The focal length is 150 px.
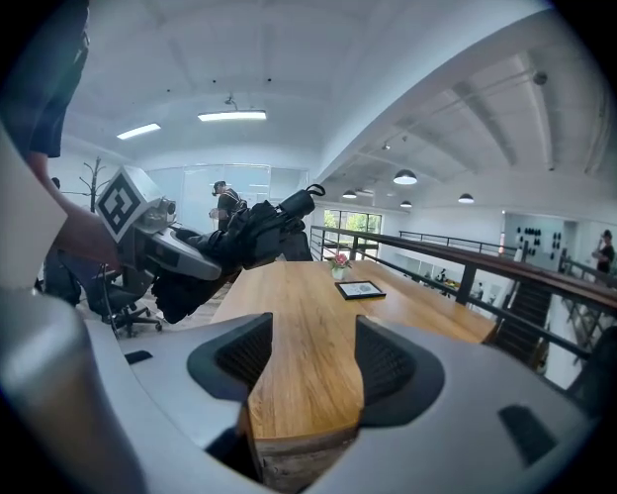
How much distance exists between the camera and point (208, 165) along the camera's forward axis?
2.969 metres

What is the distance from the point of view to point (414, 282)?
0.753 meters

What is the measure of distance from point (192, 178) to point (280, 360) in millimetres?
4329

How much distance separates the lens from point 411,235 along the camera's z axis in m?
6.062

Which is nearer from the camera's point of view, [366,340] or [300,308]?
[366,340]

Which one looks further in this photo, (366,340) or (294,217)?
(294,217)

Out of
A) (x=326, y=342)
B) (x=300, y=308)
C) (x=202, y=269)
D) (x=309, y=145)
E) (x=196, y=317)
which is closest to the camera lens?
(x=202, y=269)

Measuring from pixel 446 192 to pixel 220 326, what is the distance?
6978 millimetres

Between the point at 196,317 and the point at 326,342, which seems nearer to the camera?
the point at 326,342

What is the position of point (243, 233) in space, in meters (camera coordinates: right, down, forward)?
(-0.085, -0.018, 0.186)

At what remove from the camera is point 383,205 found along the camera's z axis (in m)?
5.840

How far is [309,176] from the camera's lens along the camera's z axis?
3501 mm

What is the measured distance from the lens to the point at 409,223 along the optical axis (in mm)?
6126

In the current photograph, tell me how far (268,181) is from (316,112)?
6.393ft

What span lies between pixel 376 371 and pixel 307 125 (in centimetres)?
429.4

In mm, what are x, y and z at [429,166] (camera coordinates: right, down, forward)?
(4105, -2718, 3845)

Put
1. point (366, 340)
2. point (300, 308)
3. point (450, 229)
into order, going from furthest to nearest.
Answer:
point (450, 229) > point (300, 308) > point (366, 340)

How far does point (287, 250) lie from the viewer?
173.2 centimetres

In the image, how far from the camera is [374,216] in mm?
6010

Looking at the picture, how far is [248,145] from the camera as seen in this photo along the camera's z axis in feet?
9.850

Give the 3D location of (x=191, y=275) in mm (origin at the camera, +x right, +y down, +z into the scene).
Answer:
(-146, 36, 158)

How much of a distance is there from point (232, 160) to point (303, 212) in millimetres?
3882

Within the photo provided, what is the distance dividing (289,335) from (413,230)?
7478 millimetres
